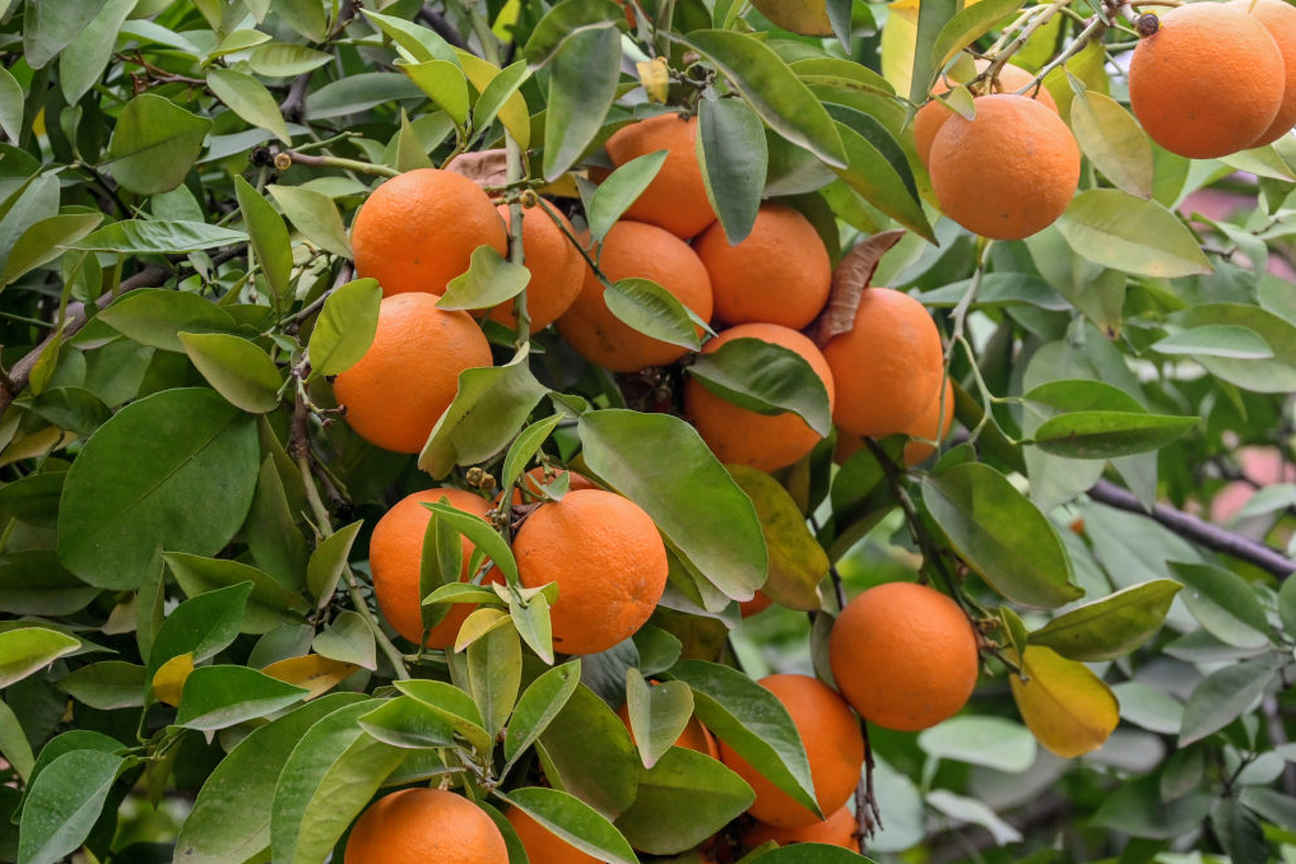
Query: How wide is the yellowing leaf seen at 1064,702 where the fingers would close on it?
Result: The yellowing leaf seen at 1064,702 has a width of 4.6 cm.
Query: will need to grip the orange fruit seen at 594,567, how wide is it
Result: In reality, the orange fruit seen at 594,567 is 6.7 cm wide.
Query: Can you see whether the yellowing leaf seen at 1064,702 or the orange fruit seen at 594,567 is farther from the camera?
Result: Between the yellowing leaf seen at 1064,702 and the orange fruit seen at 594,567, the object deeper in the scene is the yellowing leaf.
